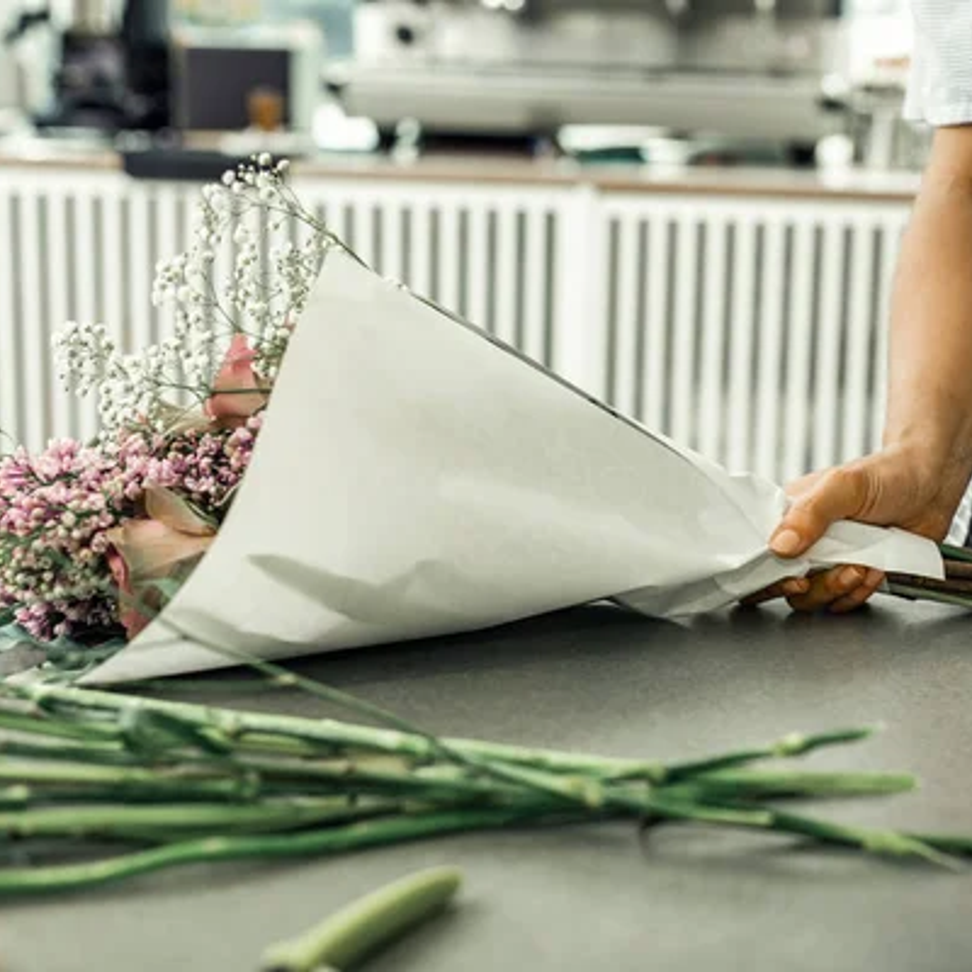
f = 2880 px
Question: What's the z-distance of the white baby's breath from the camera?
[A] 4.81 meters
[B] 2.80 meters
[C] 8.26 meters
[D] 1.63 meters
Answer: [D] 1.63 meters

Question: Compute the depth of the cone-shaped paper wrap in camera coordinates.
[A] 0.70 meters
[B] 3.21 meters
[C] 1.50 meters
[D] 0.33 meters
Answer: [C] 1.50 meters

